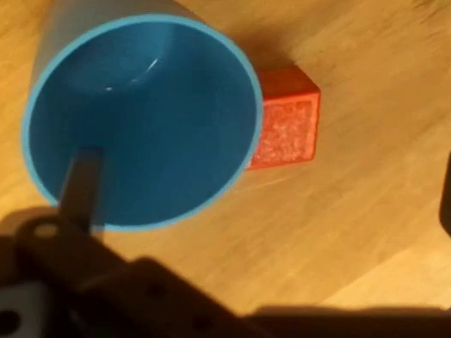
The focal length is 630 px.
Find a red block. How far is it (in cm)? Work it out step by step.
Pixel: (290, 92)
Endpoints: (281, 164), (291, 66)
Size in the image = sqrt((291 - 281)**2 + (164 - 66)**2) = 99 px
True size ~ 4.5 cm
Depth = focal length * true size / size in the image = 630 * 4.5 / 99 = 28.6 cm
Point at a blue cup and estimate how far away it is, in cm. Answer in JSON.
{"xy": [145, 94], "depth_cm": 27.1}
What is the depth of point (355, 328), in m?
0.09
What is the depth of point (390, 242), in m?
0.37
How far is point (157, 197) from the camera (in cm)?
22.3
